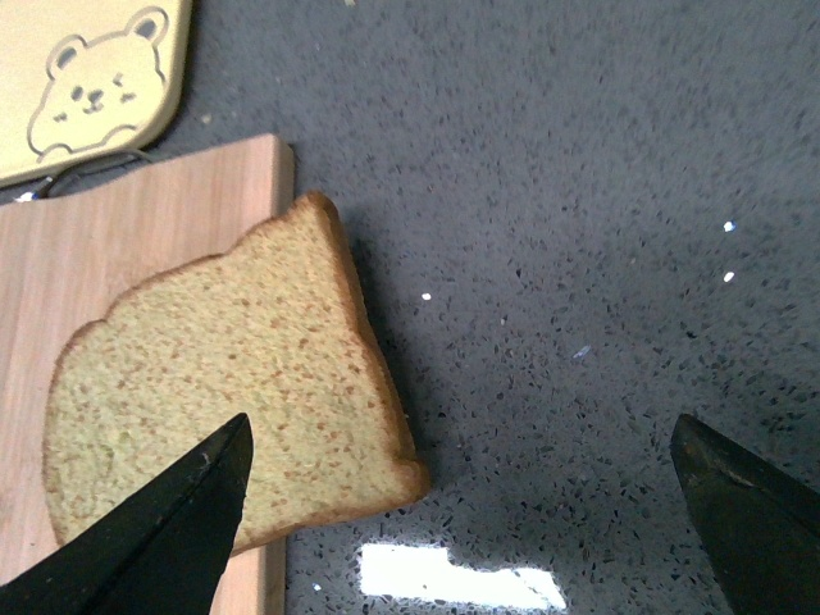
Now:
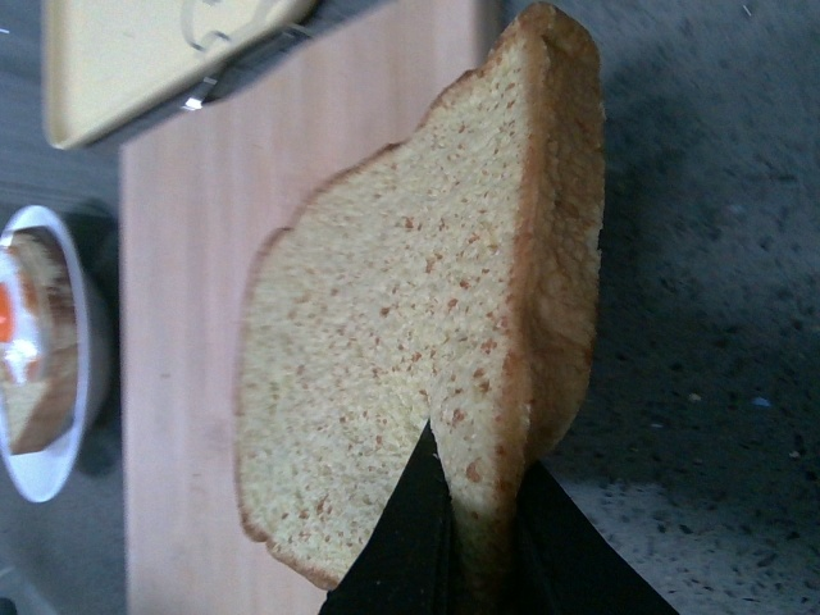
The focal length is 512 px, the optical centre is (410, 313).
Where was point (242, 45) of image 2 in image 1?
[85, 157]
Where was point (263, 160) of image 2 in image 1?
[93, 248]
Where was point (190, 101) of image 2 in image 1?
[23, 194]
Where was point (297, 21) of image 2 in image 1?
[140, 147]
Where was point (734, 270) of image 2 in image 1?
[426, 333]
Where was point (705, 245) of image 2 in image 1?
[411, 318]
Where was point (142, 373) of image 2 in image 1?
out of view
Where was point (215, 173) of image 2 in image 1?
[42, 256]
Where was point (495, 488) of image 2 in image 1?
on the gripper
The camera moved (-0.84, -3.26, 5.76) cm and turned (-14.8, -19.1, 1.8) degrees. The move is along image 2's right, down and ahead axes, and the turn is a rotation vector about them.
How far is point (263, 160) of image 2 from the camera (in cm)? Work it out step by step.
In image 1: (93, 248)
Lens distortion: small
Corrected for the turn = (93, 248) rotated by (14.8, 19.1, -1.8) degrees = (280, 131)
Parallax in y = 131 - 160 = -29 px
Pixels from centre = 131 - 313 = -182 px
Depth = (focal length * move down - pixels from centre * move ahead) / parallax = (512 * (-3.26) - (-182) * 5.76) / (-29) = (-1669.12 - (-1048.32)) / (-29) = -620.8 / (-29) = 21.4 cm
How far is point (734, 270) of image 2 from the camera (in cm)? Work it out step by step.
In image 1: (426, 333)
Lens distortion: small
Corrected for the turn = (426, 333) rotated by (14.8, 19.1, -1.8) degrees = (608, 191)
Parallax in x = 608 - 734 = -126 px
Pixels from centre = 608 - 410 = 198 px
Depth = (focal length * move right - pixels from centre * move ahead) / parallax = (512 * (-0.84) - 198 * 5.76) / (-126) = (-430.08 - 1140.48) / (-126) = -1570.56 / (-126) = 12.5 cm
